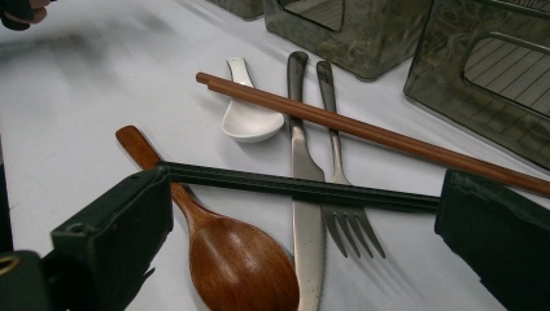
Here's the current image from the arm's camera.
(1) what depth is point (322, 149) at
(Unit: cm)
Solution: The camera is 18.9 centimetres from point (322, 149).
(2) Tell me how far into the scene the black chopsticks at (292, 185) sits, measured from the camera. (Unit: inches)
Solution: The black chopsticks at (292, 185) sits about 6.4 inches away.
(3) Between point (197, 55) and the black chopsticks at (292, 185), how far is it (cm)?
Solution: My estimate is 20.0 centimetres.
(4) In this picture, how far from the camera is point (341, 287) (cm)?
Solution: Point (341, 287) sits about 13.1 centimetres away.
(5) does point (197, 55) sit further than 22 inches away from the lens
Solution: no
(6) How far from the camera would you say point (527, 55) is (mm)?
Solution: Depth: 232 millimetres.
